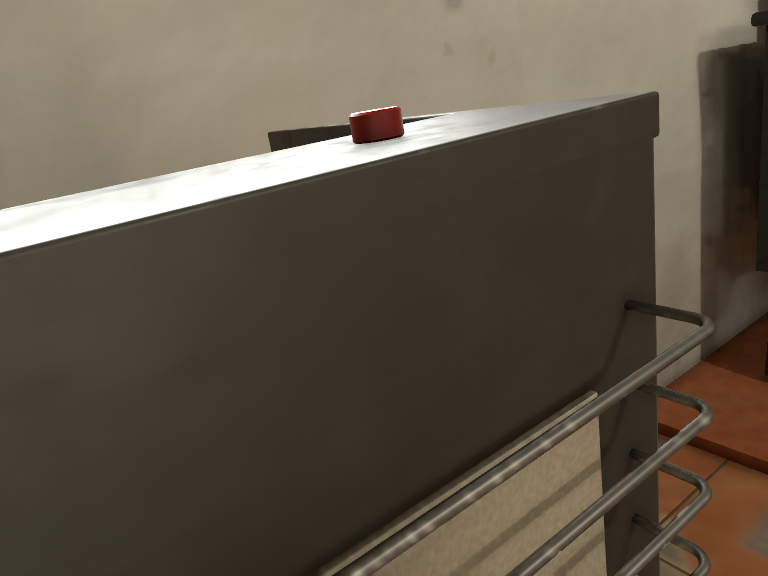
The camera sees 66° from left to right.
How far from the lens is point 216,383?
156mm

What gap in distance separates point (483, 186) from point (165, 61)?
1.686 ft

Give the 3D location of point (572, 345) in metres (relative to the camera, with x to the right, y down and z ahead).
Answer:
(0.080, 0.024, 0.248)

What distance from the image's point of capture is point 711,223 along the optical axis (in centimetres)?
133.6

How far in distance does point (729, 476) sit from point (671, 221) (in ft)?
1.675

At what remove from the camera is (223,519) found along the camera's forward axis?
16.4 centimetres

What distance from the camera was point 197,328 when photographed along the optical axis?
0.495ft

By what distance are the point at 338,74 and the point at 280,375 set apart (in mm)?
622

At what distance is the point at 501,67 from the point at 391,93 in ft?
0.691

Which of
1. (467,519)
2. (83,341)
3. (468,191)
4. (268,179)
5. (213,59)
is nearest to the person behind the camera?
(83,341)

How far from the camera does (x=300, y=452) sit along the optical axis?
17.6cm

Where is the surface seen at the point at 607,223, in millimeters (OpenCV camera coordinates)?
(95, -27, 248)

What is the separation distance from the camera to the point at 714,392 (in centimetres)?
127.7

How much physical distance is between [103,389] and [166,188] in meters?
0.079

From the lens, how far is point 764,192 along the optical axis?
117.3 cm

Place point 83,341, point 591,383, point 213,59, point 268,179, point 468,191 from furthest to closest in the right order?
point 213,59 > point 591,383 > point 468,191 > point 268,179 > point 83,341

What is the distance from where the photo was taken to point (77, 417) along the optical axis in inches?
5.41

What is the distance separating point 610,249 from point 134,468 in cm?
20.1

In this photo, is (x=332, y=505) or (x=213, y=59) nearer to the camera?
(x=332, y=505)

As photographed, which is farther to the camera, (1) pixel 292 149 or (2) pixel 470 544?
(1) pixel 292 149

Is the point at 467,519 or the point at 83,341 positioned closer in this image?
the point at 83,341

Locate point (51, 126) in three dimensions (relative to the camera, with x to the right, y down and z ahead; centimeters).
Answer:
(-31.3, -15.2, 55.2)

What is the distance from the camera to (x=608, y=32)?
1.008m
